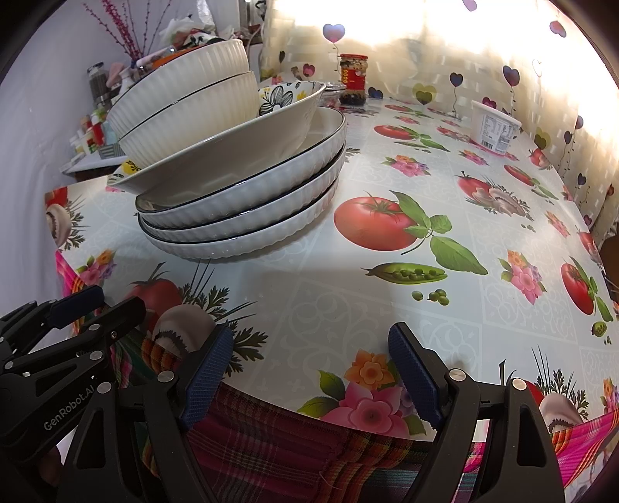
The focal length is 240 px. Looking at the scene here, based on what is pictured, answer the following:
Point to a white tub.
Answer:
[495, 128]

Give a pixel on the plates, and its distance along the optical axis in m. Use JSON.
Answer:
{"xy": [248, 209], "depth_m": 0.118}

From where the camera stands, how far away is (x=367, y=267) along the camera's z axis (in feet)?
0.499

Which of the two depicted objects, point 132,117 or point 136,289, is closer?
point 132,117

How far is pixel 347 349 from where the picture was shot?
0.117 metres

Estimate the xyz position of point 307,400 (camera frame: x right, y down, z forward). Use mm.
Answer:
(-1, 65, 100)

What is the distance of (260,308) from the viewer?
5.30 inches

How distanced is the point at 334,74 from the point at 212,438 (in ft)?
2.632

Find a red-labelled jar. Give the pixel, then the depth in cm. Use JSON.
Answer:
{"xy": [352, 79], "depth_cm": 42.0}

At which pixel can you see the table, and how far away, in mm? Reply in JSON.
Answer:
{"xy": [387, 294], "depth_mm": 138}

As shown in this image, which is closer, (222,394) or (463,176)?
(222,394)

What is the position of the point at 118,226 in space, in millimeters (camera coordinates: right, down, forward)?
(-210, -40, 199)

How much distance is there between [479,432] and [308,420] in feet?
0.311

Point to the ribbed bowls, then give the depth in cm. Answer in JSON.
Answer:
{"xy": [190, 105], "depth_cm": 10.2}

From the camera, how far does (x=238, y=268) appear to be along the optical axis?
155mm

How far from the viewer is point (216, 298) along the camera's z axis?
0.457 ft

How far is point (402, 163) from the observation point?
25.3cm

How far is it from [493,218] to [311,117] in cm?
20.4

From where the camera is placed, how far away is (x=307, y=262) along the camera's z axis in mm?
156

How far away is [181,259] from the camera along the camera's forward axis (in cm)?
16.2

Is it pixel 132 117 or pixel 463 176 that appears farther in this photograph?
pixel 463 176

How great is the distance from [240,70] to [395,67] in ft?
2.032
